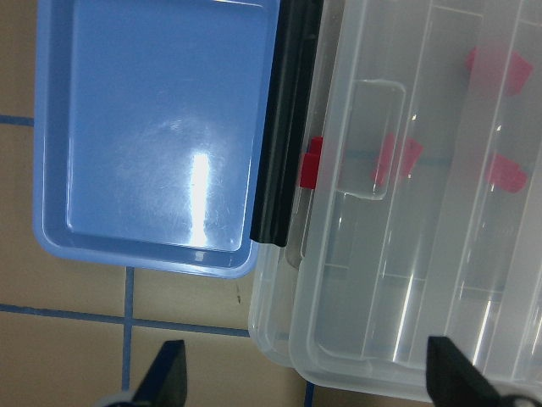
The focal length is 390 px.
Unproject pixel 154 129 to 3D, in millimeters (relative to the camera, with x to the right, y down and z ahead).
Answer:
(-137, -88, 455)

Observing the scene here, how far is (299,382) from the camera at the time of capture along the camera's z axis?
0.506 m

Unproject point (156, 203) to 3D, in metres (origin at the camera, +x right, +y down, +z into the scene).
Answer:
(-0.140, -0.001, 0.469)

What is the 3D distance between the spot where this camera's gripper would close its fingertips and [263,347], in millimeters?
161

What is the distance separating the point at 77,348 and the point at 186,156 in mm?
289

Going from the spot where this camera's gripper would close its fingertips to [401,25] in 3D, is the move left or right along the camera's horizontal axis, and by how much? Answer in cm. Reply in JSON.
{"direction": "right", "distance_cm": 12.8}

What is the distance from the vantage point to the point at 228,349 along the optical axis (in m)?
0.501

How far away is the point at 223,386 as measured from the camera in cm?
51.1

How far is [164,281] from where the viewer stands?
19.18 inches

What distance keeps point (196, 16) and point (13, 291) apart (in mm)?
405

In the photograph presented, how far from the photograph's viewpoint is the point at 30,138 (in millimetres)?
461

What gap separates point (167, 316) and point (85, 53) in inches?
12.80

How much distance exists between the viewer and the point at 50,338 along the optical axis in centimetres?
50.5

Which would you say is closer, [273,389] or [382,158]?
[382,158]

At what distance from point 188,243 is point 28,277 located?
0.209 meters

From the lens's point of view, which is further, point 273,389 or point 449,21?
point 273,389

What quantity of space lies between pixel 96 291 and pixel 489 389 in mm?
478

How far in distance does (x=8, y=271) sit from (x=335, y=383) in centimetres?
42.5

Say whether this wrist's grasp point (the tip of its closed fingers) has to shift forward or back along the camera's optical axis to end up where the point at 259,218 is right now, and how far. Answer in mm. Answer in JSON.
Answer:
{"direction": "forward", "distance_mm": 125}

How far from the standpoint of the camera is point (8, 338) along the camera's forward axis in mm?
507

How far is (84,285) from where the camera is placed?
1.611 feet

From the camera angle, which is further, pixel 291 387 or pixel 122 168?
pixel 291 387

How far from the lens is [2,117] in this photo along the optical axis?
1.503 feet

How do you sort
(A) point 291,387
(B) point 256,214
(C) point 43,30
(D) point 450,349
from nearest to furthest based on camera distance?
(D) point 450,349
(B) point 256,214
(C) point 43,30
(A) point 291,387

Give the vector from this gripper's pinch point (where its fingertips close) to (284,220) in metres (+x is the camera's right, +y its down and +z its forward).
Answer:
(-0.005, -0.046, 0.122)

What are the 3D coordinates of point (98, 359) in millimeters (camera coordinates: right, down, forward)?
(-227, 201, 509)

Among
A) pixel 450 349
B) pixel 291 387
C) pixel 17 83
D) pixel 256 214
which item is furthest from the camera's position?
pixel 291 387
